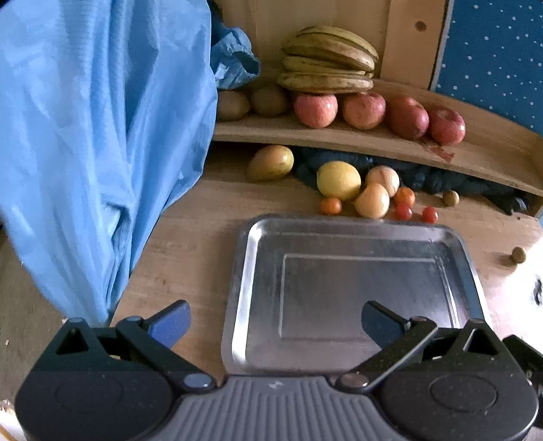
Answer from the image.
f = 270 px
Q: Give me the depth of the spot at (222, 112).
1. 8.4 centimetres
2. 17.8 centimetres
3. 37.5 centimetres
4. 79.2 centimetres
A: 3. 37.5 centimetres
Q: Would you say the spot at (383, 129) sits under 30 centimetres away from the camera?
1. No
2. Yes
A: 1. No
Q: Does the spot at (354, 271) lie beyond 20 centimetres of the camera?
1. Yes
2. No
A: 1. Yes
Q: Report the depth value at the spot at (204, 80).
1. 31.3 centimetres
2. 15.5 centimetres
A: 1. 31.3 centimetres
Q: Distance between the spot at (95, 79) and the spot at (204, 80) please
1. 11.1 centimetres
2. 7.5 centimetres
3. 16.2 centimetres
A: 3. 16.2 centimetres
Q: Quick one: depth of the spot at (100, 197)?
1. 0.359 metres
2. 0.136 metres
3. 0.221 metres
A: 3. 0.221 metres
